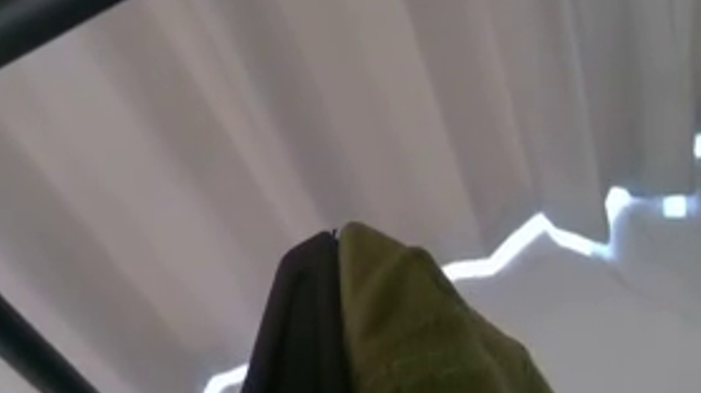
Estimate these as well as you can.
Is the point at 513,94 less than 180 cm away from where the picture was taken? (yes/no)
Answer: yes
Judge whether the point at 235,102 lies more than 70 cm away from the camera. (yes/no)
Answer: yes
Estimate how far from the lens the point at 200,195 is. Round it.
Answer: 120 cm.
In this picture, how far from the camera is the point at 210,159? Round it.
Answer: That's 117 cm.
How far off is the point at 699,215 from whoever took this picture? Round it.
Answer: Depth: 147 cm.
